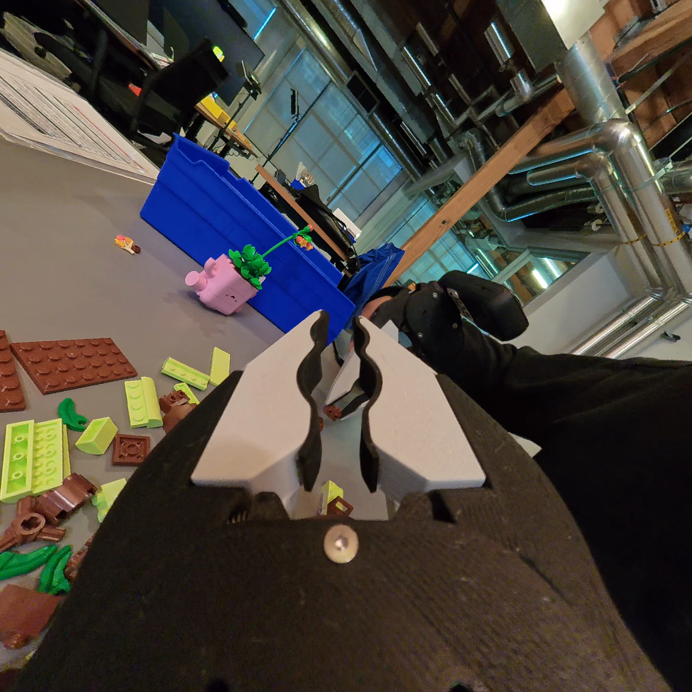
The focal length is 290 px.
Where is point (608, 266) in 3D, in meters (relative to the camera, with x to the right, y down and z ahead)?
(2.461, -0.743, 2.725)

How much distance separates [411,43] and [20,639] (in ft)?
17.329

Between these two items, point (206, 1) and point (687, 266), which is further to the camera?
point (206, 1)

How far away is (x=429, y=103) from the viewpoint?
3966 millimetres

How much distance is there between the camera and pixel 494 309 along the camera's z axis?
8.50 inches

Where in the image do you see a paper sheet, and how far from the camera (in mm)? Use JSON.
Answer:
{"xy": [56, 116], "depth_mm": 367}

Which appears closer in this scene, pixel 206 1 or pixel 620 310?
pixel 620 310

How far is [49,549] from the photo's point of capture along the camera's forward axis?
10.6 centimetres

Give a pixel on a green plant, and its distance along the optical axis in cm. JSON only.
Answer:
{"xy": [224, 288], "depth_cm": 29.8}

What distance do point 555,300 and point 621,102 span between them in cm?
150.9

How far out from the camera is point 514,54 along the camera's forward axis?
2239mm

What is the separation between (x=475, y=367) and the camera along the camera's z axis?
43.4 centimetres

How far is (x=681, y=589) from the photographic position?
0.208 m

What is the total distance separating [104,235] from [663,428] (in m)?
0.561

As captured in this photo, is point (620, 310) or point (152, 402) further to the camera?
point (620, 310)

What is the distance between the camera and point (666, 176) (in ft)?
6.738

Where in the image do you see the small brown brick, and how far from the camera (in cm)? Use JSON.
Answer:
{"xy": [332, 412], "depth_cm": 28.2}

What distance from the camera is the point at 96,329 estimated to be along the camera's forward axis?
191 millimetres

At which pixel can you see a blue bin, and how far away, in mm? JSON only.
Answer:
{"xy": [209, 221], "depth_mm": 349}

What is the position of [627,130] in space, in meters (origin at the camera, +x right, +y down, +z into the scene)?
(1.802, -1.378, 1.857)

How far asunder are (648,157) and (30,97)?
3.000 m
